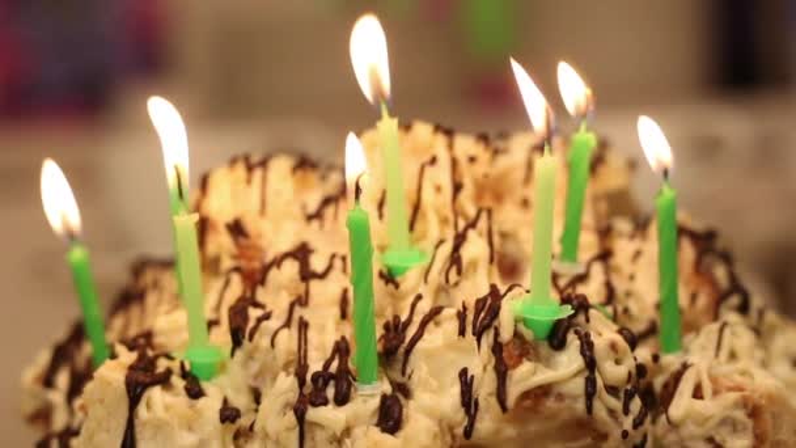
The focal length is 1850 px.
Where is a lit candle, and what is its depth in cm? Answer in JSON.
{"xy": [542, 216], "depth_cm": 45.0}
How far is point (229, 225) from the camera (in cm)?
53.3
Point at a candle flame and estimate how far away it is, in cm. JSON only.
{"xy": [170, 140], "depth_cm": 47.2}
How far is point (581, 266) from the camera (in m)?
0.515
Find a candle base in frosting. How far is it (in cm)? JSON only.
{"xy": [540, 316], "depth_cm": 44.8}
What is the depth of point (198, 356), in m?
0.477
